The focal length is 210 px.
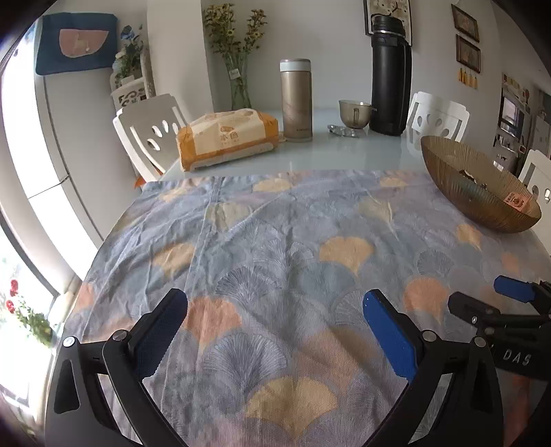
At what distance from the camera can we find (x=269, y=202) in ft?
0.873

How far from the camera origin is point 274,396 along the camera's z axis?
0.344 feet

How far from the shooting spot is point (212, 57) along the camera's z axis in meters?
0.618

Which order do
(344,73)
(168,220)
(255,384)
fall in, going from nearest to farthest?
(255,384), (168,220), (344,73)

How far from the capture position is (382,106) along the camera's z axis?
0.478m

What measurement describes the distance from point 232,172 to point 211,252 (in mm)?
187

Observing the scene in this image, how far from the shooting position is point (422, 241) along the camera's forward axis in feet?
0.650

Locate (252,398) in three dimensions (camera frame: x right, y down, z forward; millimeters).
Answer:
(-13, 109, 104)

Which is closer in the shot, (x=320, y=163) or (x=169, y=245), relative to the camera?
(x=169, y=245)

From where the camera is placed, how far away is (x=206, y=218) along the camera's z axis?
9.78 inches

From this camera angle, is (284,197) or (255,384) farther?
(284,197)

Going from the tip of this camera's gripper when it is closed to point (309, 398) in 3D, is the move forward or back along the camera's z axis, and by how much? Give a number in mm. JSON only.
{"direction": "back", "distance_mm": 28}

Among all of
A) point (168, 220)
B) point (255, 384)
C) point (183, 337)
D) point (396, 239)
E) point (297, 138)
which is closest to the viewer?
point (255, 384)

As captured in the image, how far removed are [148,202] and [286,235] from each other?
0.231 metres

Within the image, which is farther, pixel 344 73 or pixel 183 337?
pixel 344 73

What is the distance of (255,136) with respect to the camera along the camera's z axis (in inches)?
14.64

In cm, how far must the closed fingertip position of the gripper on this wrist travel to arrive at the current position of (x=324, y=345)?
6.0

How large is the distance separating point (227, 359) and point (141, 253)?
0.157 meters

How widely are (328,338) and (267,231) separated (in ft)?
0.416

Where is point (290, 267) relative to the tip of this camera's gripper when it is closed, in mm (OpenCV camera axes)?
(16, -1, 57)

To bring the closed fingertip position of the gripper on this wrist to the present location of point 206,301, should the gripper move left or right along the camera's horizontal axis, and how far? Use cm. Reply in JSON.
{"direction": "left", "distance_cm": 5.5}

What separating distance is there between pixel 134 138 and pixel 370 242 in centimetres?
57.3

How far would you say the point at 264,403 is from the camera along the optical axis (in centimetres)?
10.1

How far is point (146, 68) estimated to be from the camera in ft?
1.771

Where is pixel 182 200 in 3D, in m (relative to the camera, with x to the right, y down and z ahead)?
(-0.132, -0.043, 0.286)

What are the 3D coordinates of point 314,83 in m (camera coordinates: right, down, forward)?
(0.190, -0.676, 0.797)

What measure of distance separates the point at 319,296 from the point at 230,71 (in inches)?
35.90
